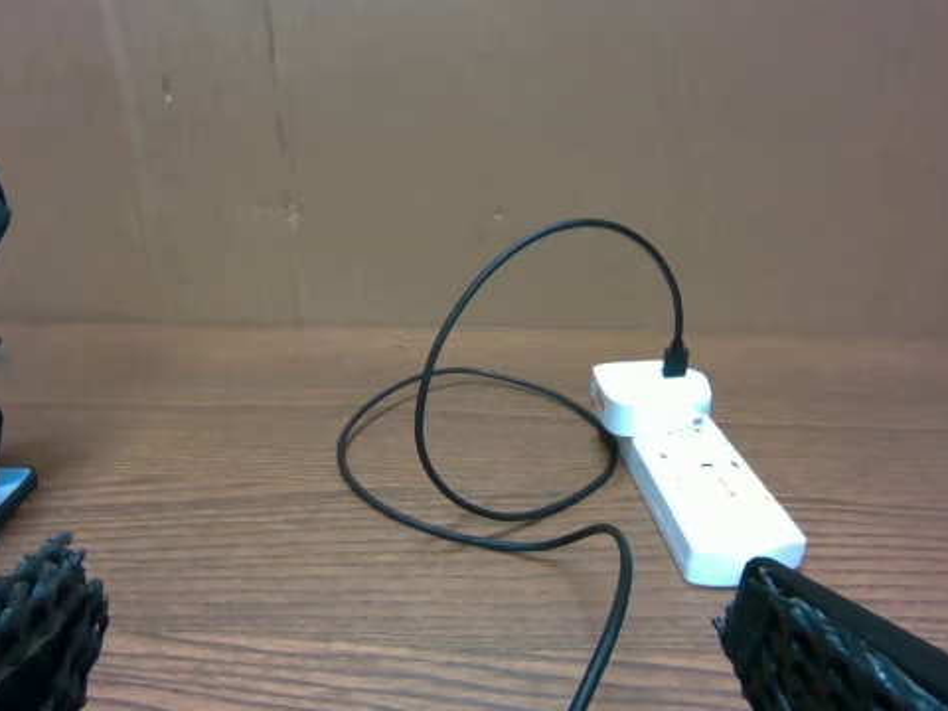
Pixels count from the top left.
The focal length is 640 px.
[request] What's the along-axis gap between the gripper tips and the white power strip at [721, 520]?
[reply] 20 centimetres.
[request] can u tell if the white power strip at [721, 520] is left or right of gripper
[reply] Right.
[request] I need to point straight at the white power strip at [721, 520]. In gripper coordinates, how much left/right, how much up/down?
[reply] Right by 16 centimetres, down by 15 centimetres.
